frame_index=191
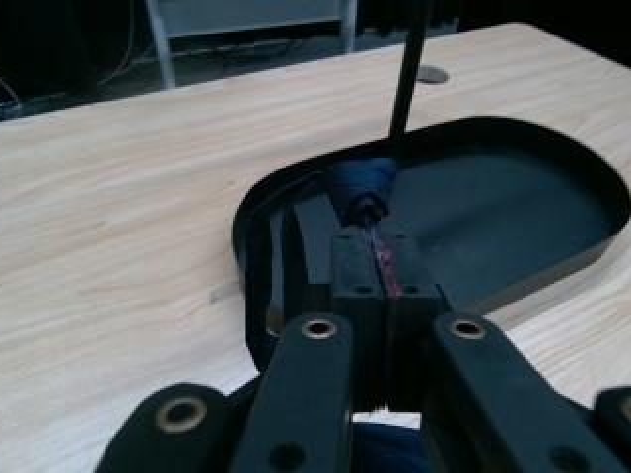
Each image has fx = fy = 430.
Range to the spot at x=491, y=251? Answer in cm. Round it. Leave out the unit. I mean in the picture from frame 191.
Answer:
30
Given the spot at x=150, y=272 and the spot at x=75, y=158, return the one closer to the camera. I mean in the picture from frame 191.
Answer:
spot at x=150, y=272
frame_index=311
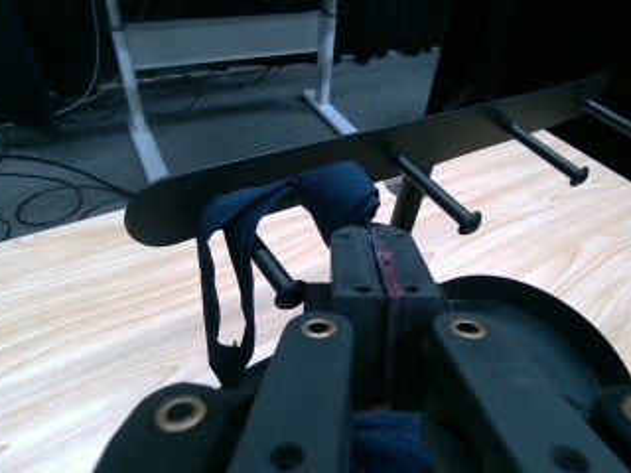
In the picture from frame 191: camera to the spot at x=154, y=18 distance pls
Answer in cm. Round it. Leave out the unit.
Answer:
143
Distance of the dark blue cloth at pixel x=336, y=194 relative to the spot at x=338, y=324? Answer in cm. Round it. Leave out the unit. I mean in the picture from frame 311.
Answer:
5
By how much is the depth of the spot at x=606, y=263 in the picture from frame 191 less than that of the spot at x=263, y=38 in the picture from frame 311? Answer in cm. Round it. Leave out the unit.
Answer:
122
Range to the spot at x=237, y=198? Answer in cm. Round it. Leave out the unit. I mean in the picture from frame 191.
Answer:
33
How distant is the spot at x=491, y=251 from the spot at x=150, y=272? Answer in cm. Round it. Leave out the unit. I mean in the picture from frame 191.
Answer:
23
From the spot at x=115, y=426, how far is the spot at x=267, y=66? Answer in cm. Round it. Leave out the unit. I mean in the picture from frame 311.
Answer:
196
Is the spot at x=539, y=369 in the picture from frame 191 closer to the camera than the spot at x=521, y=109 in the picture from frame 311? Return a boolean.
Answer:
False
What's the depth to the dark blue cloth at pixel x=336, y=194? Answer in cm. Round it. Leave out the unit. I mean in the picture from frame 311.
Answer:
12
